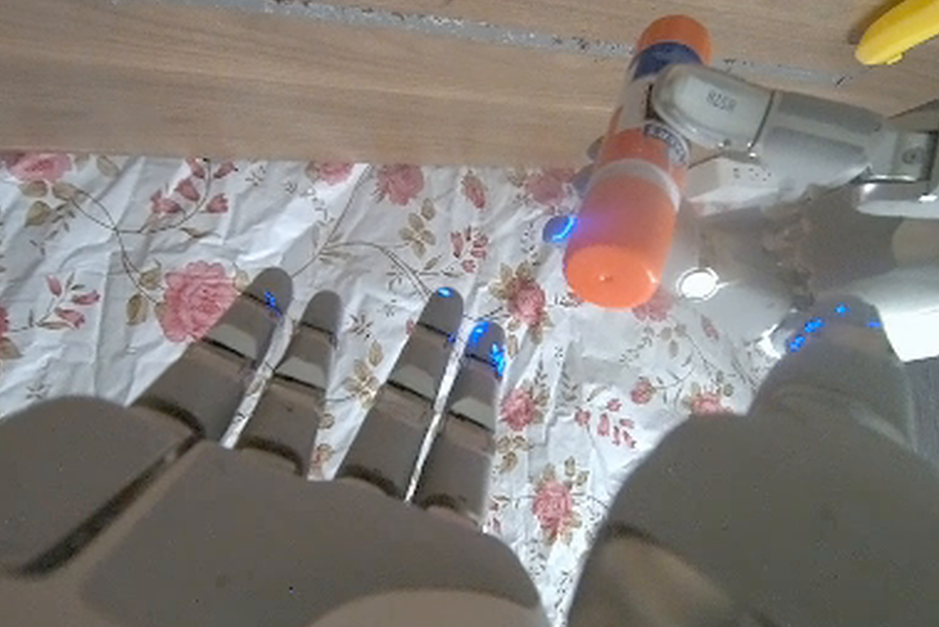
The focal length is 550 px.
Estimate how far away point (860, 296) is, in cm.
19.1
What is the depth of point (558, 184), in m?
0.75
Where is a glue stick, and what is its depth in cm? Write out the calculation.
Pixel: (625, 229)
Opposite edges: (600, 146), (684, 175)
Size in pixels = sqrt((684 - 600)^2 + (175 - 146)^2) = 89 px
Actual size ≈ 2.5 cm
Depth = focal length * actual size / size in pixels = 550 * 2.5 / 89 = 15.4 cm
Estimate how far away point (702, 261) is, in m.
0.20
